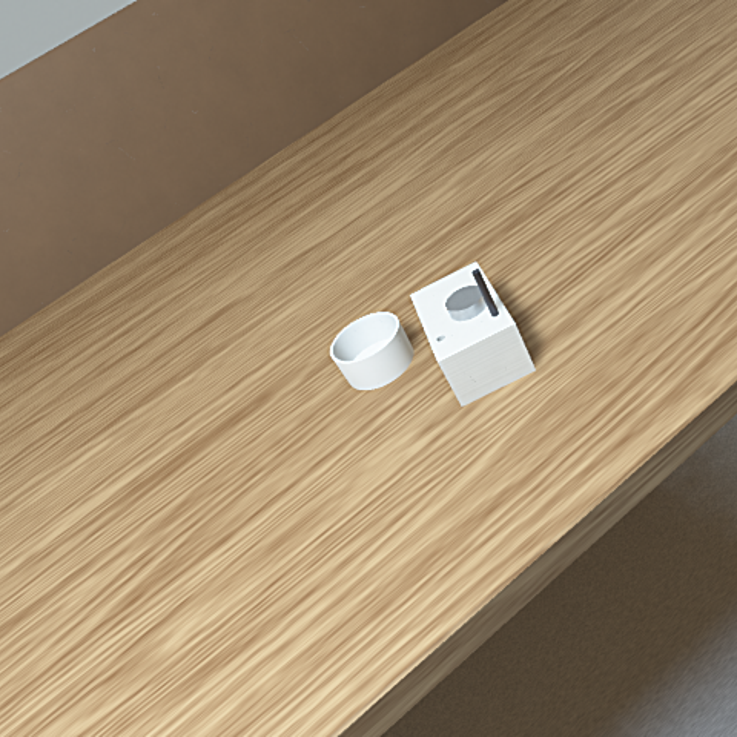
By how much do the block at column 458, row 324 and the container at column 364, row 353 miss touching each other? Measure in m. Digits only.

0.020

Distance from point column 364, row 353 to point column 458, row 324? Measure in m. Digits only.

0.141

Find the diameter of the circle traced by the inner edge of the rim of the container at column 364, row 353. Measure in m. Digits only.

0.064

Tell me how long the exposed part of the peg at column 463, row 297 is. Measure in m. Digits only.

0.010

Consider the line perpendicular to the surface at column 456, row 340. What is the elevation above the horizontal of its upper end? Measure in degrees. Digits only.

90

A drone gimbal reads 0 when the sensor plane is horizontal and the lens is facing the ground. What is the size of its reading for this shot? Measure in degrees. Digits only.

58

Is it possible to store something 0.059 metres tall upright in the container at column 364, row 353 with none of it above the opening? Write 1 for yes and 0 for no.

0

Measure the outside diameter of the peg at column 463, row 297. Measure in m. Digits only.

0.032

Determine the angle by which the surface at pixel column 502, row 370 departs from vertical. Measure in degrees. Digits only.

0

